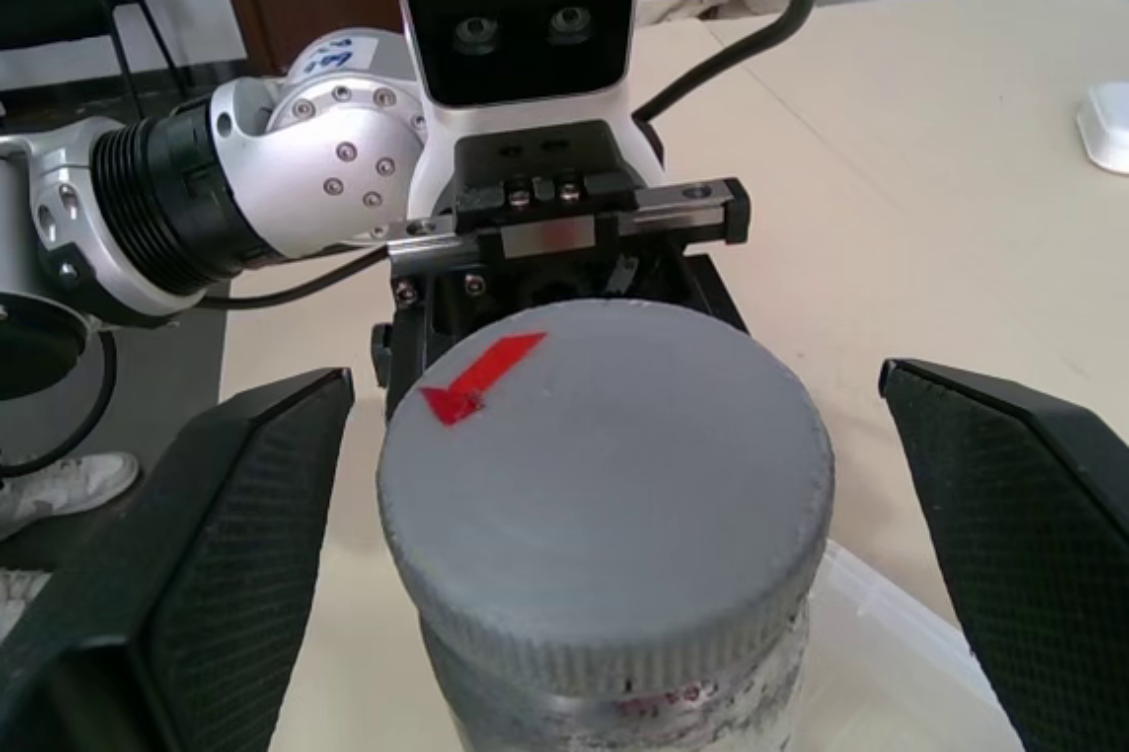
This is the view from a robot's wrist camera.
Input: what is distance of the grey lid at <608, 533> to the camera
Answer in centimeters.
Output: 7.2 cm
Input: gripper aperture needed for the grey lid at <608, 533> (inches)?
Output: 1.8 in
